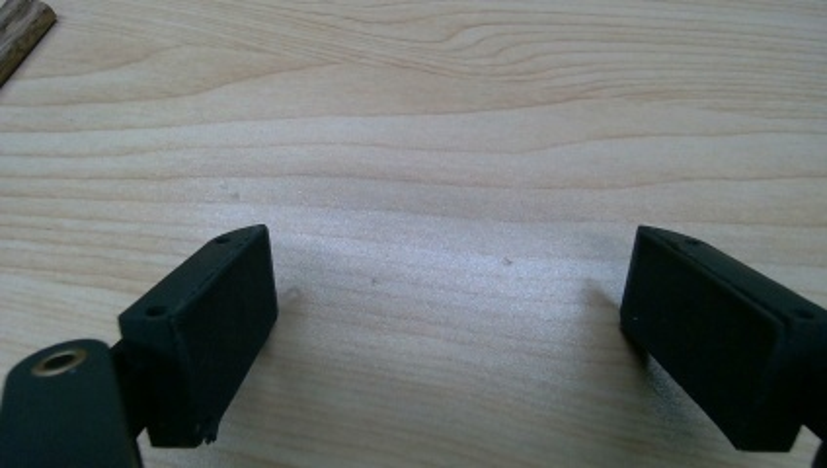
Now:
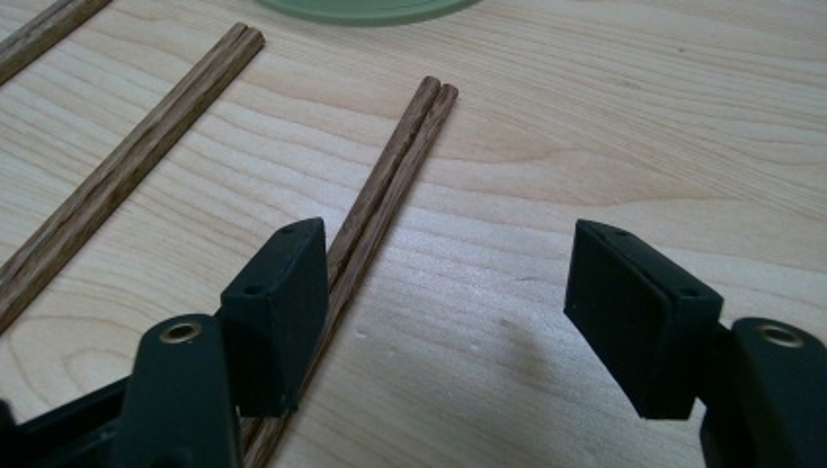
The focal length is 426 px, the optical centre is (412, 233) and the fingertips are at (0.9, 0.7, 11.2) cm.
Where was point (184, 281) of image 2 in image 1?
out of view
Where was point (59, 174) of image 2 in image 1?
out of view
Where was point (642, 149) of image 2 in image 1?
[251, 33]
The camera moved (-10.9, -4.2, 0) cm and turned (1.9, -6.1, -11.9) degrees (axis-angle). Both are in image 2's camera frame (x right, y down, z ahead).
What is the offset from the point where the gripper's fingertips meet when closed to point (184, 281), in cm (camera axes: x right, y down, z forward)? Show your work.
Match in image 1: out of view, so can't triangulate
Depth ≈ 12.9 cm
Right of the camera = (x - centre x) × depth / focal length = (184 - 412) × 12.9 / 426 = -6.9 cm
Down from the camera = (y - centre y) × depth / focal length = (281 - 233) × 12.9 / 426 = 1.5 cm
Offset = (right, down, depth) - fingertips = (-6.9, 1.5, 12.9) - (0.9, 0.7, 11.2) = (-7.8, 0.8, 1.7) cm
Between the fingers? no
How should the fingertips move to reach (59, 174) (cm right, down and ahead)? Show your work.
Match in image 1: out of view, so can't triangulate
Depth ≈ 14.9 cm
Right of the camera ≈ -12.5 cm
Down from the camera ≈ -2.1 cm
Offset = (right, down, depth) - fingertips = (-12.5, -2.1, 14.9) - (0.9, 0.7, 11.2) = (-13.4, -2.8, 3.7) cm
Between the fingers? no
